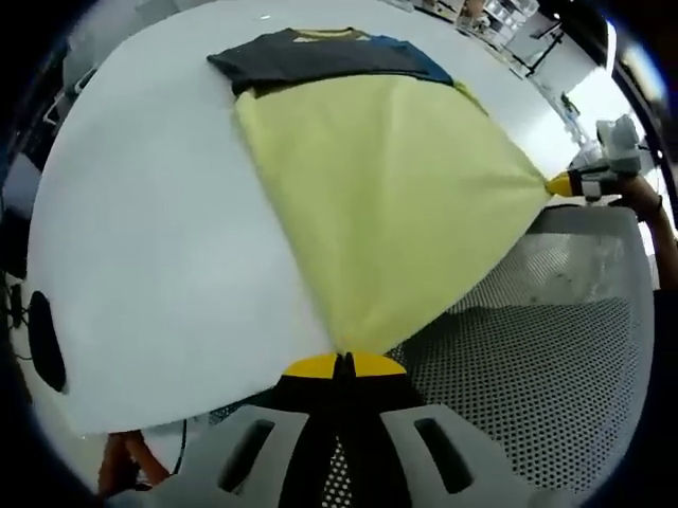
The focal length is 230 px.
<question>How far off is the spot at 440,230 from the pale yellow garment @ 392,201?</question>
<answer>5 cm</answer>
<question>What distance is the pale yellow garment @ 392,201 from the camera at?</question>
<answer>16 cm</answer>
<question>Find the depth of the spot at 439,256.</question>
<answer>16 cm</answer>
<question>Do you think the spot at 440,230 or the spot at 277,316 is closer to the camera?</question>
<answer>The spot at 277,316</answer>
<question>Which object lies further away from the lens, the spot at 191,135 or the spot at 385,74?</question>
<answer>The spot at 385,74</answer>
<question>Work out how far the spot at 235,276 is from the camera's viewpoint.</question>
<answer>13 cm</answer>
